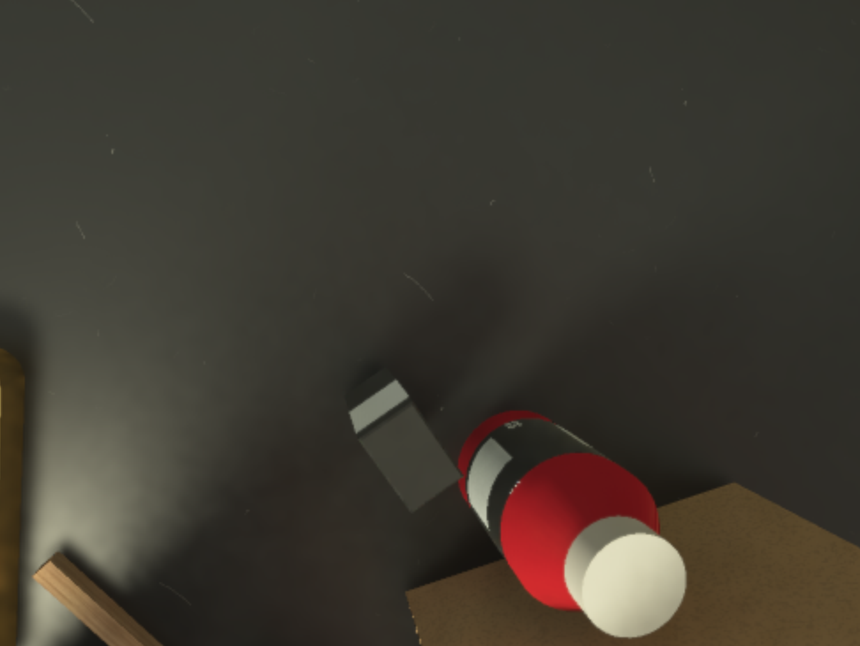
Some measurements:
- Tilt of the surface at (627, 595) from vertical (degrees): 90°
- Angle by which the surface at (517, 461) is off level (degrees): 90°
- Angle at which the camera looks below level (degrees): 78°
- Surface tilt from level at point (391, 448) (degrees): 0°
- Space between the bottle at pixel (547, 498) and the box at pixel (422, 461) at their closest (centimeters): 1.8 cm
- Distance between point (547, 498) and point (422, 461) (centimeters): 4.0 cm
